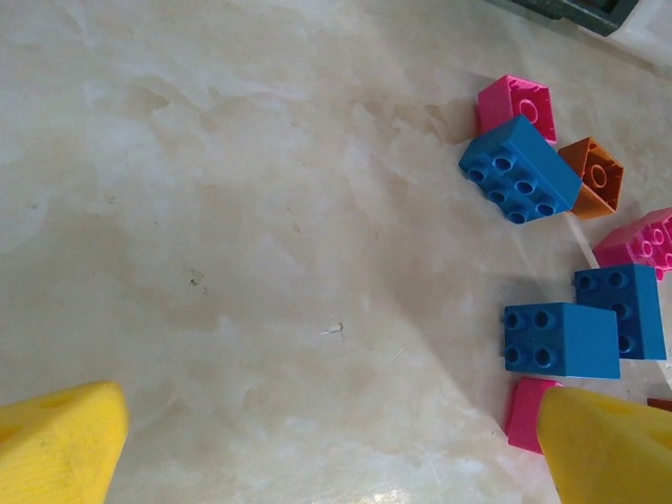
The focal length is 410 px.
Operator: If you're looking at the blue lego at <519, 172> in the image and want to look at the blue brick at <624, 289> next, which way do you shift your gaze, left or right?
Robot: right
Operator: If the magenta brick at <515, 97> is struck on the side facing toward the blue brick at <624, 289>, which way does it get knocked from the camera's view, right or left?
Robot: left
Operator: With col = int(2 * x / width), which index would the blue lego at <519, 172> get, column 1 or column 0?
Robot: column 1
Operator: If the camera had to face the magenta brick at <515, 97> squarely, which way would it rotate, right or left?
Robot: right
